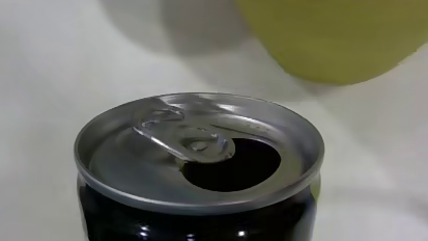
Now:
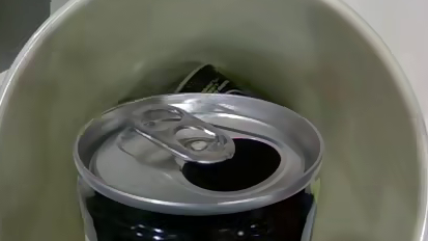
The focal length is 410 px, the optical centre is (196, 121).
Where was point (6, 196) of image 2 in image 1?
out of view
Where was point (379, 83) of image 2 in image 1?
out of view
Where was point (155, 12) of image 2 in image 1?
out of view
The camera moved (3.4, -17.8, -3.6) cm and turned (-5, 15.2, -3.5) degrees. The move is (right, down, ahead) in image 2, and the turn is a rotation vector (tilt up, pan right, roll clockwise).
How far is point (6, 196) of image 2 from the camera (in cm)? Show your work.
Same point in image 1: out of view, so can't triangulate
Depth by eye: about 19.3 cm
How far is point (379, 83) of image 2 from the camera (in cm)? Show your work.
Same point in image 1: out of view, so can't triangulate
Depth by eye: about 20.7 cm
